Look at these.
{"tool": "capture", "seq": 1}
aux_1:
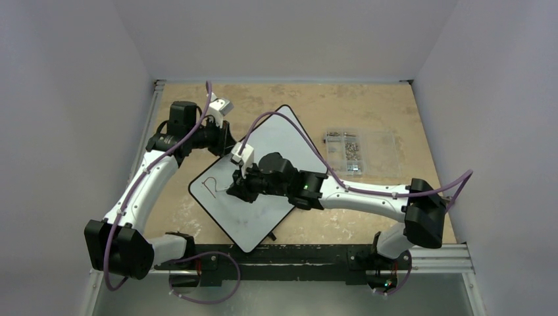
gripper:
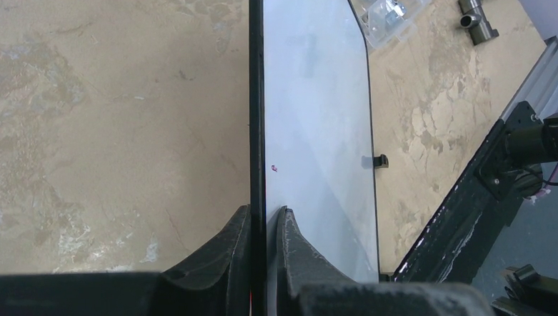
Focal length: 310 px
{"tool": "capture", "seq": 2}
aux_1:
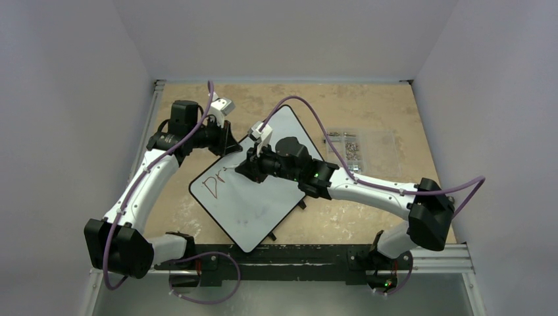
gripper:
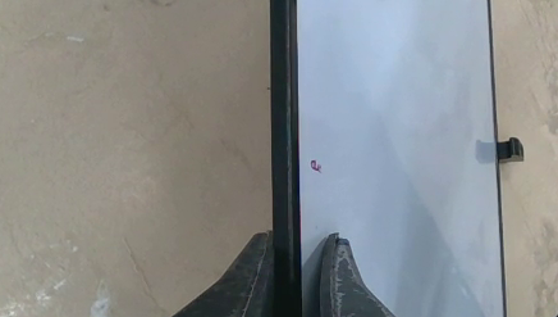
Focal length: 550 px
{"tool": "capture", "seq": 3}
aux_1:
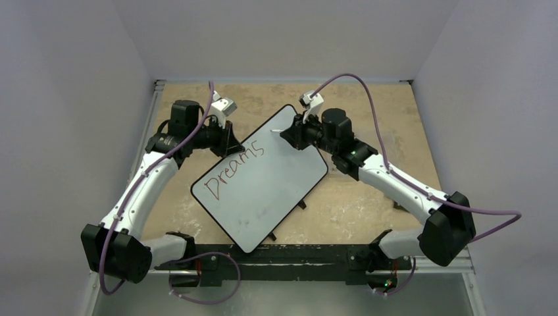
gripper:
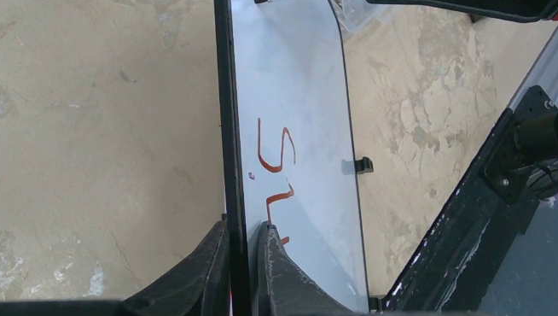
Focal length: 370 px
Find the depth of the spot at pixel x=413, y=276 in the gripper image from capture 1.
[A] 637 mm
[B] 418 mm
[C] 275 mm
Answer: B
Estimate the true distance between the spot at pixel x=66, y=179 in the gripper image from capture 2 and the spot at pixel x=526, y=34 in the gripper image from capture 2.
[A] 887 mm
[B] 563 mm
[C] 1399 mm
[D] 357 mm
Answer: D
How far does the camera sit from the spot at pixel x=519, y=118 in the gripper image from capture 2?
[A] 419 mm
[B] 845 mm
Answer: A
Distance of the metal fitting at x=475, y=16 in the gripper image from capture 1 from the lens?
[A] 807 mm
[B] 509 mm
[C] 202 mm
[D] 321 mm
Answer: B
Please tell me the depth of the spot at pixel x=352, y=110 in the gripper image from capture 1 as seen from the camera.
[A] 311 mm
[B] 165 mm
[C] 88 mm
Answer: A
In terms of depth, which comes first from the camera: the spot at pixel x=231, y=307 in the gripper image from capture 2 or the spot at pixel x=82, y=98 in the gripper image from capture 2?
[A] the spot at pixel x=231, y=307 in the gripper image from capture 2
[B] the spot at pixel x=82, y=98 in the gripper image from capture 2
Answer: A
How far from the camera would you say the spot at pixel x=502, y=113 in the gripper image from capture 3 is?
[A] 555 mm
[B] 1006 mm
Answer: A
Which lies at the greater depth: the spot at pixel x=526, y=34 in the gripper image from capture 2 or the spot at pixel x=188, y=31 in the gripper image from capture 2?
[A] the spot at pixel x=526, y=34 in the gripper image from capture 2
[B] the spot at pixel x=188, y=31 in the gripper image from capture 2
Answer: A
